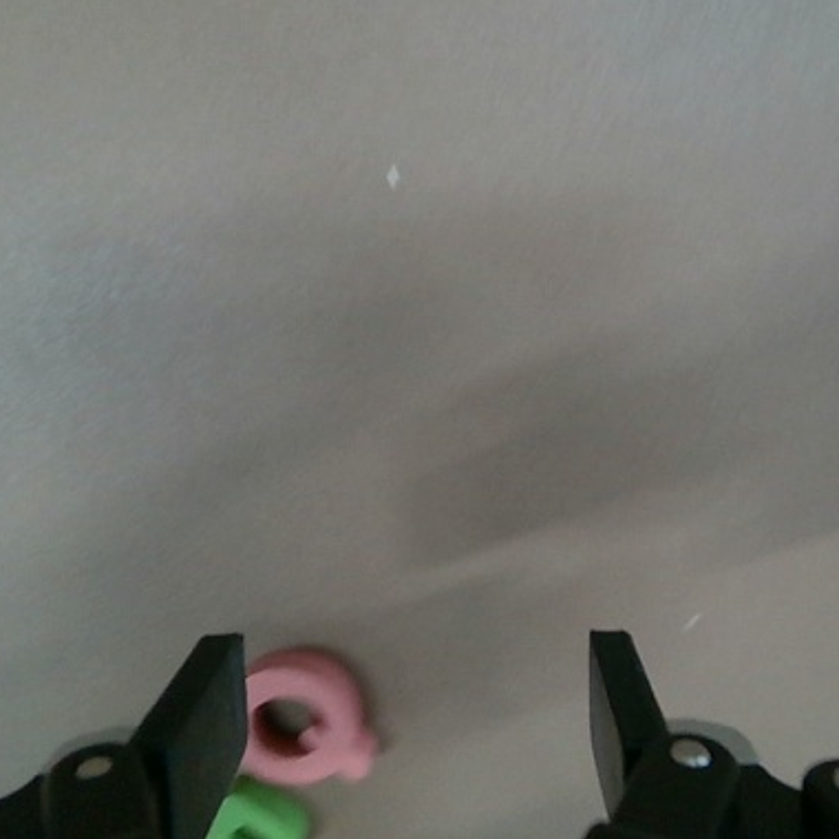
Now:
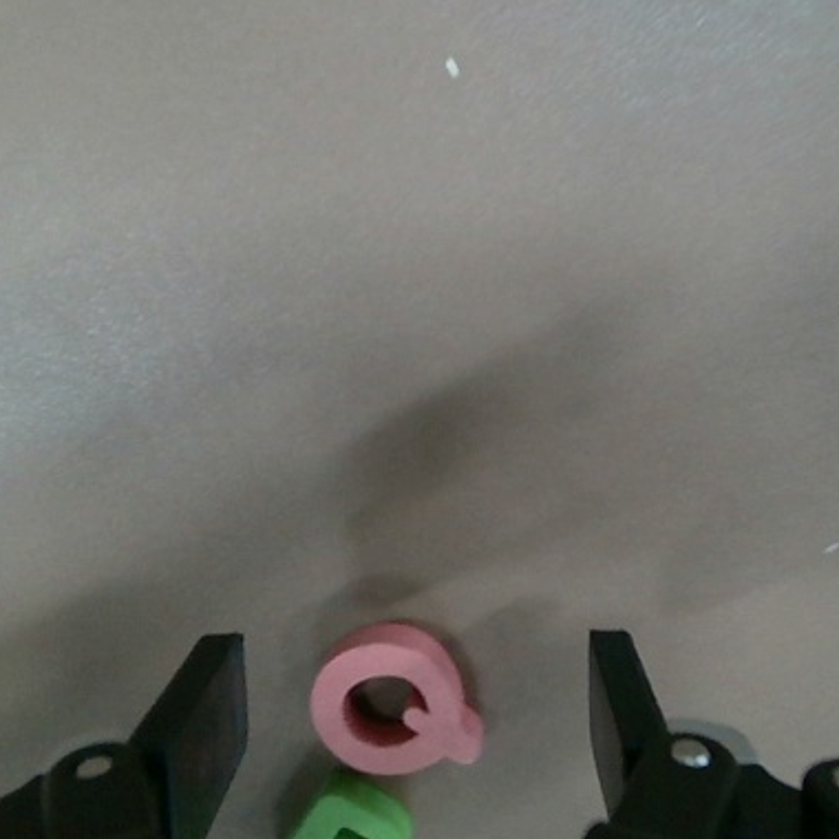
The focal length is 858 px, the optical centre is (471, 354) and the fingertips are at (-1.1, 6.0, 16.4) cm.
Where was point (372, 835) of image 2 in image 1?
[266, 835]
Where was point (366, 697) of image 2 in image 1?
[271, 714]
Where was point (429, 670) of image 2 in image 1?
[329, 693]
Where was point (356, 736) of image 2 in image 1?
[261, 747]
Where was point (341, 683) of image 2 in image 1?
[253, 700]
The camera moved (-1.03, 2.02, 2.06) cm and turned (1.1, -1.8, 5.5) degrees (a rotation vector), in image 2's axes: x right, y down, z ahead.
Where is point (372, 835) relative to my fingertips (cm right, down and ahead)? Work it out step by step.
Same point in image 1: (266, 835)
Lens distortion: small
With the camera's turn undone = (266, 835) rotated by (-1.1, 1.8, -5.5) degrees = (340, 870)
Parallax in y = 870 - 835 = 35 px
Pixels from centre = 870 - 354 = 516 px
Depth = (focal length × move down - pixels from centre × move ahead) / parallax = (858 × 2.02 - 516 × 2.06) / 35 = (1733.16 - 1062.96) / 35 = 670.2 / 35 = 19.1 cm
Right of the camera = (x - centre x) × depth / focal length = (372 - 471) × 19.1 / 858 = -2.2 cm
Down from the camera = (y - centre y) × depth / focal length = (835 - 354) × 19.1 / 858 = 10.7 cm
Offset = (right, down, depth) - fingertips = (-2.2, 10.7, 19.1) - (-1.1, 6.0, 16.4) = (-1.1, 4.7, 2.7) cm
Is that point where the fingertips would close? no
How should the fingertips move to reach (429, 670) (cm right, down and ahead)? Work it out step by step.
Same point in image 1: (329, 693)
Lens distortion: small
With the camera's turn undone = (329, 693) rotated by (-1.1, 1.8, -5.5) degrees = (389, 722)
Parallax in y = 722 - 670 = 52 px
Pixels from centre = 722 - 354 = 368 px
Depth = (focal length × move down - pixels from centre × move ahead) / parallax = (858 × 2.02 - 368 × 2.06) / 52 = (1733.16 - 758.08) / 52 = 975.08 / 52 = 18.8 cm
Right of the camera = (x - centre x) × depth / focal length = (429 - 471) × 18.8 / 858 = -0.9 cm
Down from the camera = (y - centre y) × depth / focal length = (670 - 354) × 18.8 / 858 = 6.9 cm
Offset = (right, down, depth) - fingertips = (-0.9, 6.9, 18.8) - (-1.1, 6.0, 16.4) = (0.2, 0.9, 2.4) cm
Is that point where the fingertips would close? no
